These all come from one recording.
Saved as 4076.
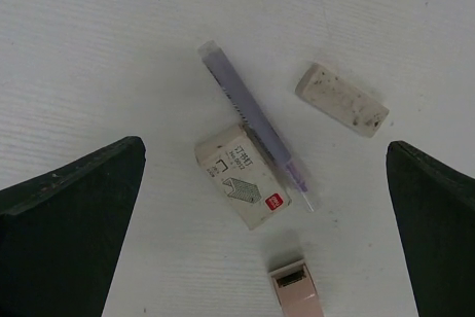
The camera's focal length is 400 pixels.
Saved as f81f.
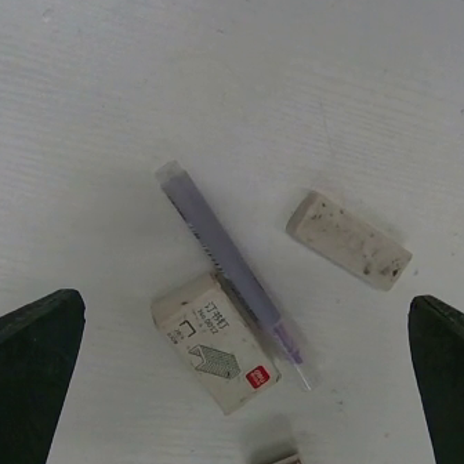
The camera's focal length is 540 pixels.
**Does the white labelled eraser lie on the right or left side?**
right

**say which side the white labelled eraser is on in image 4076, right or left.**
right

